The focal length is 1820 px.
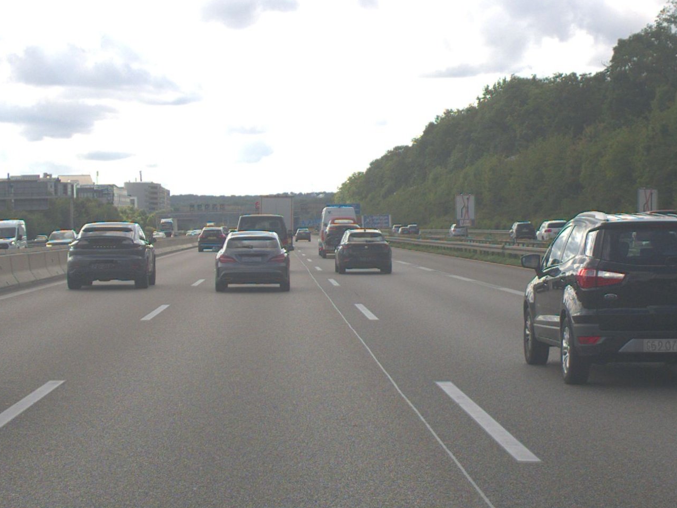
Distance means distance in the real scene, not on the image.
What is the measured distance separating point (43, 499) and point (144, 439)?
2880 mm

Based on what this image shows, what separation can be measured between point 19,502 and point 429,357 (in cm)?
1109

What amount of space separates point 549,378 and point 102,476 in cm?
790

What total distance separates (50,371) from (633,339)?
20.7ft

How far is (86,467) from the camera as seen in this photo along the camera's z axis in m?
11.5

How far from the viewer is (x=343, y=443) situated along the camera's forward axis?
12.7 m

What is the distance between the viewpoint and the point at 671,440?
1294 cm

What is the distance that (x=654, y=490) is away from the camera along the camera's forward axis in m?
10.4

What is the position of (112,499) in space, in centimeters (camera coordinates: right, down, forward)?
(-125, 135, 1008)

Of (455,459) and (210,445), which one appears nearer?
(455,459)

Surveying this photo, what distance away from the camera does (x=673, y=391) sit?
16.1 meters

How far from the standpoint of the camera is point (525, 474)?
11.2 metres

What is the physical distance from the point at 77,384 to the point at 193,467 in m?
6.03

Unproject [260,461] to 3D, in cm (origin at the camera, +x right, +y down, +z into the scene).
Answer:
(-49, 131, 1152)

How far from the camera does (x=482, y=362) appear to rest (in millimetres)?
19945

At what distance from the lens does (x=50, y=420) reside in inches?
557

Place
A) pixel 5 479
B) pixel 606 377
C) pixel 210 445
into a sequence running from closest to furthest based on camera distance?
pixel 5 479
pixel 210 445
pixel 606 377

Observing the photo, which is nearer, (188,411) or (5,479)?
(5,479)

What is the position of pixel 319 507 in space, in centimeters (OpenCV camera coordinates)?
(-10, 136, 985)

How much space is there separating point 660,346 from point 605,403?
77 centimetres

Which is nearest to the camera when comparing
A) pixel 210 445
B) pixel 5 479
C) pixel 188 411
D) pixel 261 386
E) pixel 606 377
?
pixel 5 479

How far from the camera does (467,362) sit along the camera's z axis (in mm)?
19761

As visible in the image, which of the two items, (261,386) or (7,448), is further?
(261,386)
